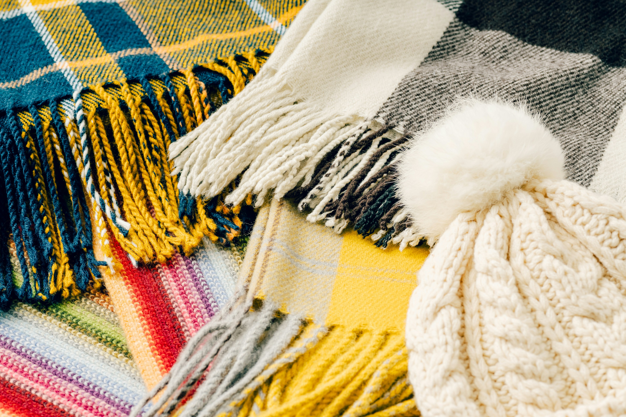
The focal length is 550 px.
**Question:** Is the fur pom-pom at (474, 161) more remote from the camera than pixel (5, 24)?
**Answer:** no

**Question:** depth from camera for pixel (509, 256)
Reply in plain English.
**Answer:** Pixel (509, 256) sits about 33.3 cm away.

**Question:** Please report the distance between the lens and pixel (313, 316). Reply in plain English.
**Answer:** That's 36.0 cm.

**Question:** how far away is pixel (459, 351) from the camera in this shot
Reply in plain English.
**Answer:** Somewhere near 31.5 cm.

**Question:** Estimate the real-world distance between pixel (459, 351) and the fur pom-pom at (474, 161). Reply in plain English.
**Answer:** I get 11.7 cm.

